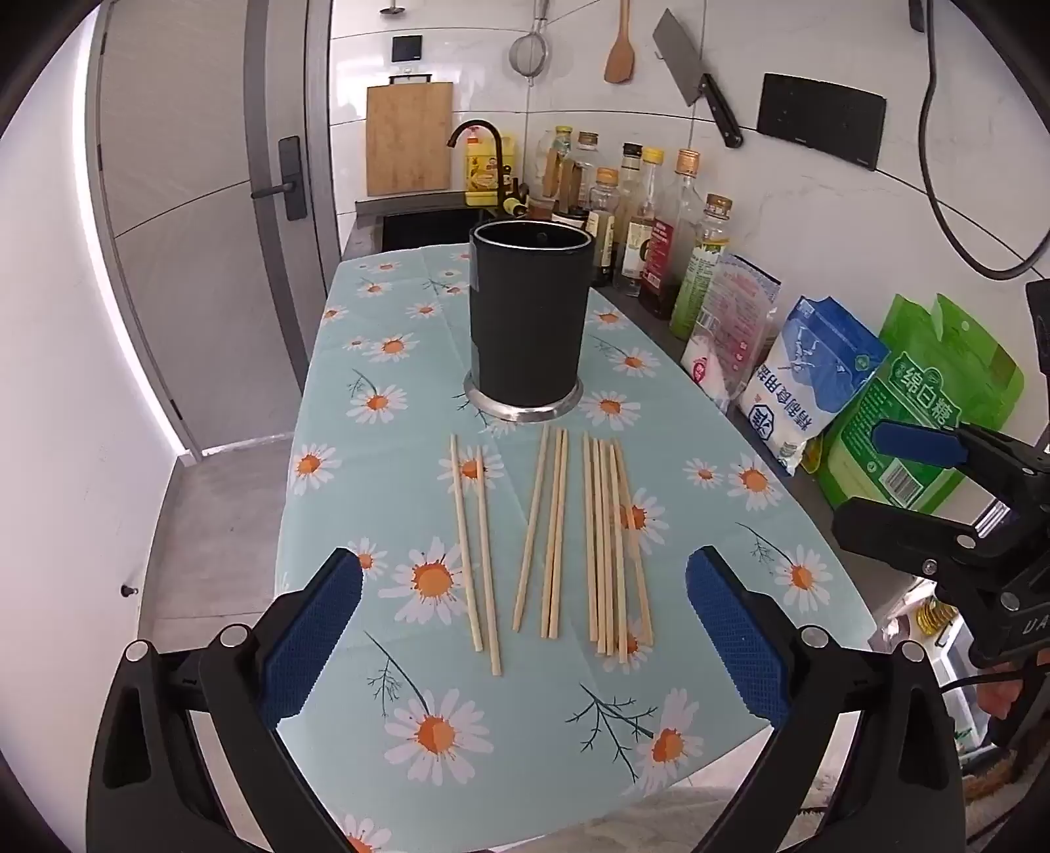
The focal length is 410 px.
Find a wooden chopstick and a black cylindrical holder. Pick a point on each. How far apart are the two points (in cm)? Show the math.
Wooden chopstick: at (457, 487), depth: about 31.6 cm
Black cylindrical holder: at (530, 271), depth: about 28.8 cm
Difference in the image plane: about 17.4 cm
Depth difference = 31.6 - 28.8 = 2.8 cm
Straight-line distance = sqrt(difference in the image plane^2 + depth difference^2) = sqrt(17.4^2 + 2.8^2) = 17.6 cm
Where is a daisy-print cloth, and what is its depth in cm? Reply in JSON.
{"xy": [424, 753], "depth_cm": 17.3}
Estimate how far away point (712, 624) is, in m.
0.09
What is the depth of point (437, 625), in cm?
23.5
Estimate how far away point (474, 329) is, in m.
0.35
